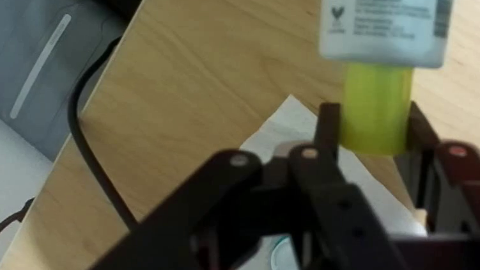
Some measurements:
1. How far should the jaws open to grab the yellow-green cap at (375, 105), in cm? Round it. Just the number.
2
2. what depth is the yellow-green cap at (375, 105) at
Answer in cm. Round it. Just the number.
15
